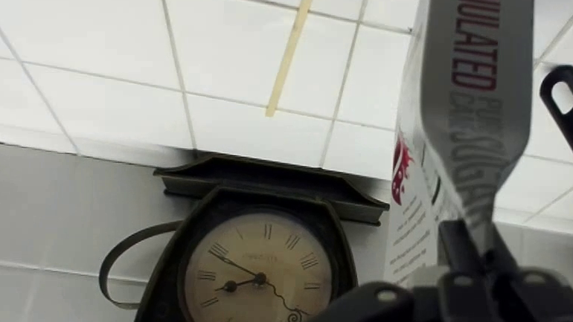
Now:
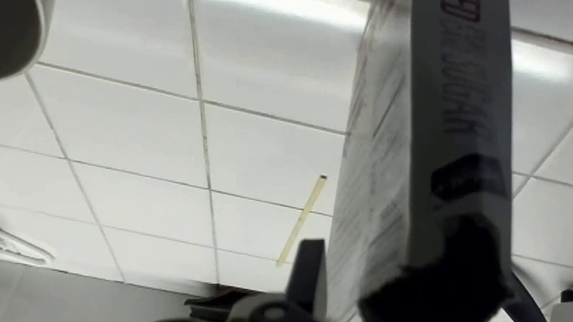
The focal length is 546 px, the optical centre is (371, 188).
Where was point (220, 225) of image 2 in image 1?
[184, 51]
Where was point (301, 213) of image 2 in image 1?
[295, 16]
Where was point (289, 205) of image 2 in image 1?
[278, 2]
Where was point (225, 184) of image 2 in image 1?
out of view
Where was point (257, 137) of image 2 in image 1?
out of view
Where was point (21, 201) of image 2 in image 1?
out of view
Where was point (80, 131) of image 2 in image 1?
out of view
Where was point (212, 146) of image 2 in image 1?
out of view
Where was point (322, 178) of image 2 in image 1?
out of view
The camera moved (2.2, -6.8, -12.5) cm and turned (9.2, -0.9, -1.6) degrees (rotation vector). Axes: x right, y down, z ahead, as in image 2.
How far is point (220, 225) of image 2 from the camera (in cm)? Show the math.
Match in image 1: (184, 51)
Lens distortion: small
With the camera's turn undone = (184, 51) rotated by (-9.2, 0.9, 1.6) degrees = (201, 137)
Parallax in y = 137 − 225 = -88 px
Pixels from centre = 137 − 188 = -51 px
Depth = (focal length × move down − pixels from centre × move ahead) / parallax = (546 × (-6.8) − (-51) × (-12.5)) / (-88) = (-3712.8 − 637.5) / (-88) = -4350.3 / (-88) = 49.4 cm
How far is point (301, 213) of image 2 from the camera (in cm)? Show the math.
Match in image 1: (295, 16)
Lens distortion: small
With the camera's turn undone = (295, 16) rotated by (-9.2, 0.9, 1.6) degrees = (310, 107)
Parallax in y = 107 − 213 = -106 px
Pixels from centre = 107 − 188 = -81 px
Depth = (focal length × move down − pixels from centre × move ahead) / parallax = (546 × (-6.8) − (-81) × (-12.5)) / (-106) = (-3712.8 − 1012.5) / (-106) = -4725.3 / (-106) = 44.6 cm
